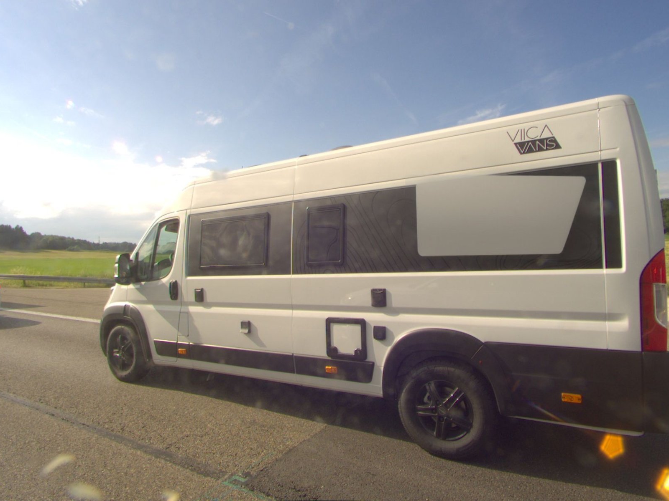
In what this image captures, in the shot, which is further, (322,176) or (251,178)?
(251,178)

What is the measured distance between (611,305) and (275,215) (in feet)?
9.19

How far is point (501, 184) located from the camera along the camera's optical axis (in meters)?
2.95

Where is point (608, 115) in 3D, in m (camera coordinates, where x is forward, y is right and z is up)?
(2.73, 1.76, 0.83)

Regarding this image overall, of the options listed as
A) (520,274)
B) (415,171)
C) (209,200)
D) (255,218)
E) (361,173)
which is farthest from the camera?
(209,200)

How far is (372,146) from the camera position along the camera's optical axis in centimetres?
356

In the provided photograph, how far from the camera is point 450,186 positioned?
314 centimetres

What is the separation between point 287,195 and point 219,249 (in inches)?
51.0

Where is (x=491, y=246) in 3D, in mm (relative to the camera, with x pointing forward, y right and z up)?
(2933, 1098, 23)

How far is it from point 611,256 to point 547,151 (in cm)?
76

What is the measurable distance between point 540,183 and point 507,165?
0.84 feet

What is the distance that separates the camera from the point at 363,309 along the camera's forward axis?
11.2 ft

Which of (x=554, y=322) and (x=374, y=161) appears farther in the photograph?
(x=374, y=161)

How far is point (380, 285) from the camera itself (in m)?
3.33

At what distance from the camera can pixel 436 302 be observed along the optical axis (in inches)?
123

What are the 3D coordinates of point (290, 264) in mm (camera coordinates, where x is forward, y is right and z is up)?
(3793, -411, -122)

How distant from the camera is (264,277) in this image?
3943 mm

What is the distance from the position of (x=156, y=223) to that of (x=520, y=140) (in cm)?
400

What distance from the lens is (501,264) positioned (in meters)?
2.92

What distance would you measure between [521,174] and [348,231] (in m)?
1.37

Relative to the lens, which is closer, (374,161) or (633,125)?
(633,125)

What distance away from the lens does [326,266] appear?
3.55 metres

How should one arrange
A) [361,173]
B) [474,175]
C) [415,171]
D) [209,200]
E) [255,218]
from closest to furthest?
[474,175] → [415,171] → [361,173] → [255,218] → [209,200]
